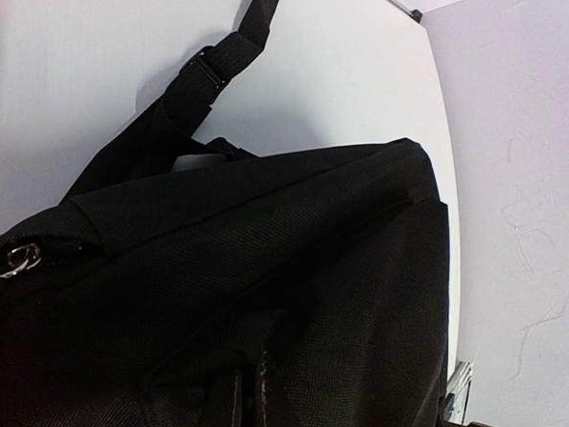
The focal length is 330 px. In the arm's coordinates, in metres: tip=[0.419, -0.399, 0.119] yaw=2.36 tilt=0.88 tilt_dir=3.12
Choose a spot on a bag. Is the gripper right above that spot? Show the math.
Bag: pixel (247, 295)
Where the gripper would land: (128, 302)
Offset right in the image ~ 0.009 m
Offset up in the image ~ 0.019 m
Image right, in the arm's axes = (cos(yaw), sin(yaw)) = (cos(2.36), sin(2.36)) = (-0.710, 0.704)
Image up, in the arm's axes = (-sin(yaw), cos(yaw)) = (-0.704, -0.710)
Move = offset right * image right + offset up * image up = 0.009 * (-0.710, 0.704) + 0.019 * (-0.704, -0.710) = (-0.020, -0.007) m
Goal = tip + move = (0.419, -0.399) + (-0.020, -0.007) = (0.399, -0.406) m
Distance to move = sqrt((-0.020)**2 + (-0.007)**2) = 0.021 m
Lined up (within 0.02 m)? 0.021 >= 0.02, so no
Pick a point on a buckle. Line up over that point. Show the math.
Buckle: pixel (219, 83)
Where the gripper would land: (128, 302)
Offset right in the image ~ 0.053 m
Offset up in the image ~ 0.143 m
Image right, in the arm's axes = (cos(yaw), sin(yaw)) = (cos(2.36), sin(2.36)) = (-0.710, 0.704)
Image up, in the arm's axes = (-sin(yaw), cos(yaw)) = (-0.704, -0.710)
Move = offset right * image right + offset up * image up = 0.053 * (-0.710, 0.704) + 0.143 * (-0.704, -0.710) = (-0.138, -0.064) m
Goal = tip + move = (0.419, -0.399) + (-0.138, -0.064) = (0.281, -0.463) m
Distance to move = sqrt((-0.138)**2 + (-0.064)**2) = 0.152 m
Lined up to begin with (within 0.02 m)? 0.152 >= 0.02, so no
